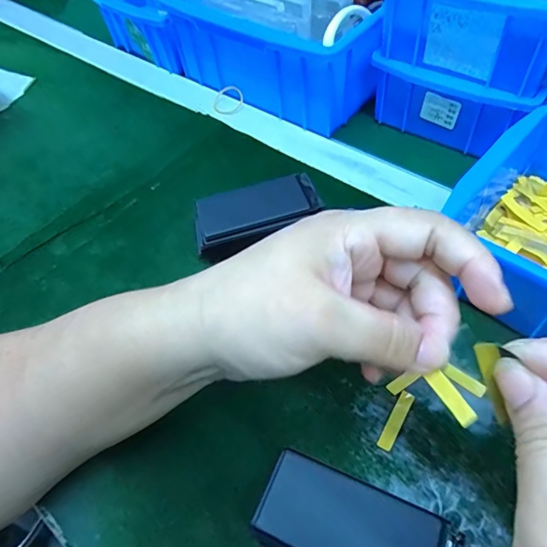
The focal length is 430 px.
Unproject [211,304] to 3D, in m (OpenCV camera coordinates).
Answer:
(-0.023, 0.011, 0.160)

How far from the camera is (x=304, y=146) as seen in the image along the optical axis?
38.7 cm

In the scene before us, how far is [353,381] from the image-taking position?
25.8 centimetres

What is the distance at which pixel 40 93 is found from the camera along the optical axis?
491 millimetres

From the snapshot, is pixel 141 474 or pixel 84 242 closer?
pixel 141 474

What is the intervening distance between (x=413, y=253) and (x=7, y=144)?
424 millimetres

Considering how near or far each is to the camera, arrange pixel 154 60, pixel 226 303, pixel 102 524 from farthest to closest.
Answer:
1. pixel 154 60
2. pixel 102 524
3. pixel 226 303

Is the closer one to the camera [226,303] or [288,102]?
[226,303]

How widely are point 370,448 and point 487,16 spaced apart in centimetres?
28.0

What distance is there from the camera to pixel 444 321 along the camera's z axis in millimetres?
170

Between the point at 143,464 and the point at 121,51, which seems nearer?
the point at 143,464

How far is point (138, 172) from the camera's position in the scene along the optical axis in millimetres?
381

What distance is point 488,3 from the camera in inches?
10.86

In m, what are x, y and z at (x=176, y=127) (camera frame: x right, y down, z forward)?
(-0.093, -0.139, 0.415)

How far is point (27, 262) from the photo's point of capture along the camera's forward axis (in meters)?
0.329

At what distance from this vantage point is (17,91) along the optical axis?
1.593 feet

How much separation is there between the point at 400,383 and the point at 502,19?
239mm

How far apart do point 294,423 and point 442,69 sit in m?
0.278

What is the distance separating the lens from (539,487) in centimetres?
11.6

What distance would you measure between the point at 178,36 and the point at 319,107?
175 mm

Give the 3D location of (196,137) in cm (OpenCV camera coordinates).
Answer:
(-7.2, -12.8, 40.7)

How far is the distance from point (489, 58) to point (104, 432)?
0.332m

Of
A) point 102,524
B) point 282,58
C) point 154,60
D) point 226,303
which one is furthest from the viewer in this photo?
point 154,60
